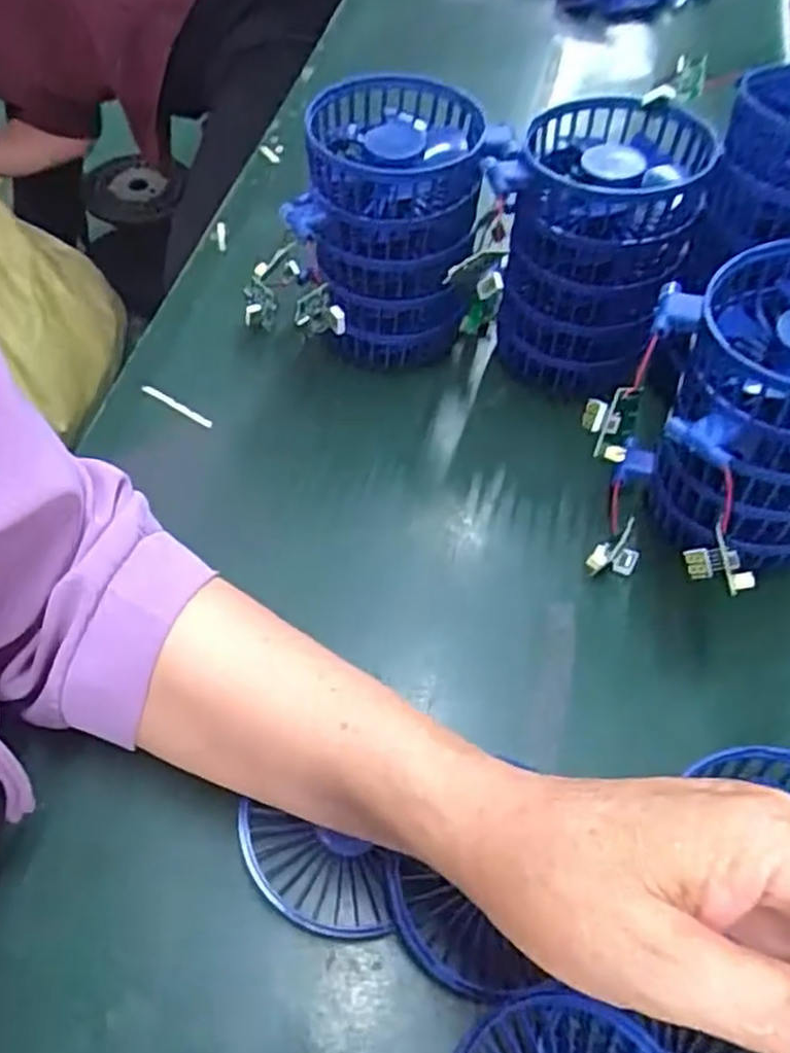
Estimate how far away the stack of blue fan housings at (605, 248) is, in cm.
43.1
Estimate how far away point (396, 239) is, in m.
0.397
